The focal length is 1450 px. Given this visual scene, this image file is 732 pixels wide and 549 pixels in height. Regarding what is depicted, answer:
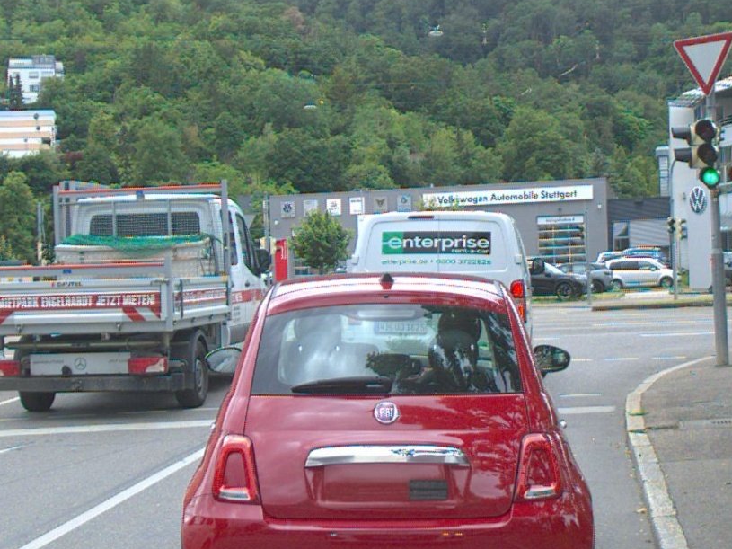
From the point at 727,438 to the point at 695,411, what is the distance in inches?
63.9

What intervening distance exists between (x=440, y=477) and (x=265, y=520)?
2.11 ft

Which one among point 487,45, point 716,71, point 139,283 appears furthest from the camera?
point 487,45

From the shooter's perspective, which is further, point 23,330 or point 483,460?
point 23,330

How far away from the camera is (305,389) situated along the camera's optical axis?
5319mm

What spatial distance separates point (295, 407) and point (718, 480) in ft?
15.8

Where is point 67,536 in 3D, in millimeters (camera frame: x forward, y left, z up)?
(8517, 1750, -1465)

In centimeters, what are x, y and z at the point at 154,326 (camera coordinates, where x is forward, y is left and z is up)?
(1412, 205, -49)

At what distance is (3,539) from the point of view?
8539 millimetres

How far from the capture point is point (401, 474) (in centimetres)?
526

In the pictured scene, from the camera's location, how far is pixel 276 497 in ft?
17.1

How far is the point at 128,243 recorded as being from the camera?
16.3m

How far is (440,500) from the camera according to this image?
519 cm

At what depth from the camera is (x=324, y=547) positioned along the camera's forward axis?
511 centimetres

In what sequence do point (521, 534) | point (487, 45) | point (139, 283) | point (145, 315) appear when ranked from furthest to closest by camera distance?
point (487, 45)
point (139, 283)
point (145, 315)
point (521, 534)

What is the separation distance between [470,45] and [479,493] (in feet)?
101

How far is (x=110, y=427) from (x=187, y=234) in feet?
11.0

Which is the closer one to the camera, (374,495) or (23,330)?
(374,495)

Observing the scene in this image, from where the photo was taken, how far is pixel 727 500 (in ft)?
28.6

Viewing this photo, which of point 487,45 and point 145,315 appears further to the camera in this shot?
point 487,45

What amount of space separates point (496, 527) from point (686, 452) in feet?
19.4

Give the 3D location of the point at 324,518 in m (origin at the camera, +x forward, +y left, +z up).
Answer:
(5.20, 0.15, -0.84)

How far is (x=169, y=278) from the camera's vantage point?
1607cm
